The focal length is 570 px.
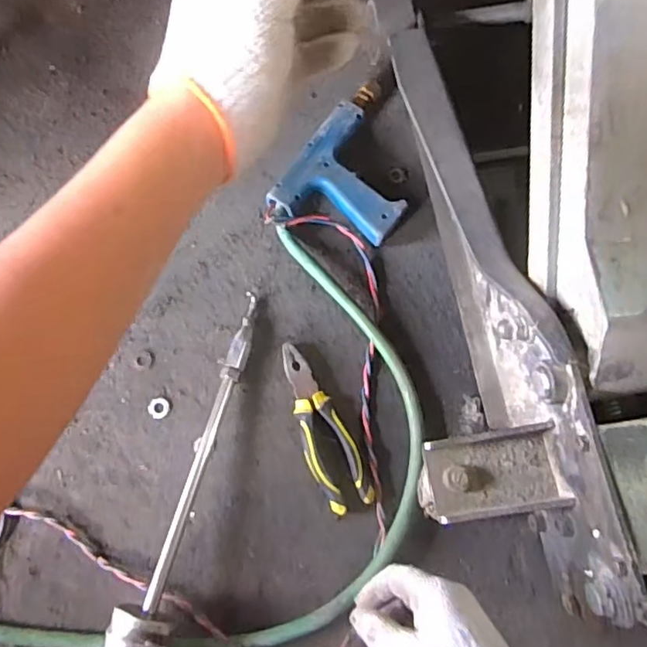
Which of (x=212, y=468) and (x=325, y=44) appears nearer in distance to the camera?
(x=325, y=44)

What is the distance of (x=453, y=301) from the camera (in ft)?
2.337

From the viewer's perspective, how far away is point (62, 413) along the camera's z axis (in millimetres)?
281

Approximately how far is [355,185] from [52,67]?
1.504 ft

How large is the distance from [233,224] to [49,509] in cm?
39.9

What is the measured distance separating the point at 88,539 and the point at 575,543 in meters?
0.500

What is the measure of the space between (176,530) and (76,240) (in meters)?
0.433

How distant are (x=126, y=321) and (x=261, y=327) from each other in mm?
403

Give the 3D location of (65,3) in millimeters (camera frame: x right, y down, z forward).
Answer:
(-372, -461, 805)

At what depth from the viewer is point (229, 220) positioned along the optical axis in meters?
0.723

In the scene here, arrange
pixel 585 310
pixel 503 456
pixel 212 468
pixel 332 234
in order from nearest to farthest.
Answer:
pixel 585 310 → pixel 503 456 → pixel 212 468 → pixel 332 234

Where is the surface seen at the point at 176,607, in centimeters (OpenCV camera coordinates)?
(-15.4, 29.7, 59.3)

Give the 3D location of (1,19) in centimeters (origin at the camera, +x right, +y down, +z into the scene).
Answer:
(-45.7, -43.2, 78.9)

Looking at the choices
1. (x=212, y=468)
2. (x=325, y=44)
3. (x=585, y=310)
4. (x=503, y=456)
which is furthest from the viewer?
(x=212, y=468)

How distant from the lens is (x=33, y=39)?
0.786 metres

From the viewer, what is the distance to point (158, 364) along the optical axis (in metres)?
0.679

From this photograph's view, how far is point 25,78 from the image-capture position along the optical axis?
0.768 meters

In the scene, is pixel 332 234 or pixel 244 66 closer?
pixel 244 66

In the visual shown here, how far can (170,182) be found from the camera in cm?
28.4

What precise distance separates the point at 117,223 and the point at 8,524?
52.0cm

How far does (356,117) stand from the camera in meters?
0.737

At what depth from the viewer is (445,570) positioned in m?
0.620

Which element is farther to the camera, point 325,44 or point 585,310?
point 585,310
